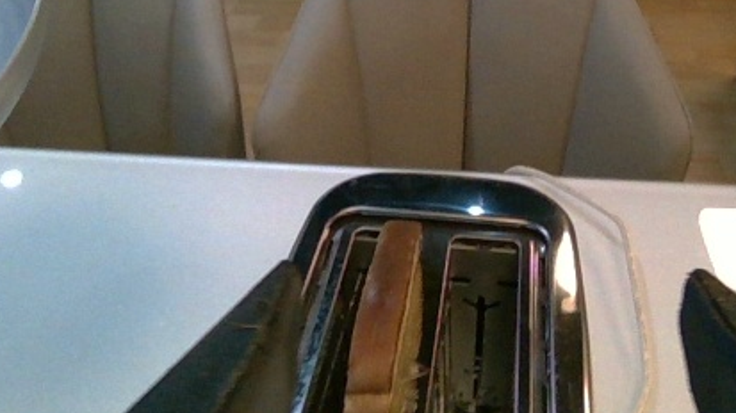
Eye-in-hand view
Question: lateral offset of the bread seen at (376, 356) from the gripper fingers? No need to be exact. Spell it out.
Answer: Left: thirty-one millimetres.

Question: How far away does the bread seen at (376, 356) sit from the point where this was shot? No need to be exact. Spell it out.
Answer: Two hundred eighty-seven millimetres.

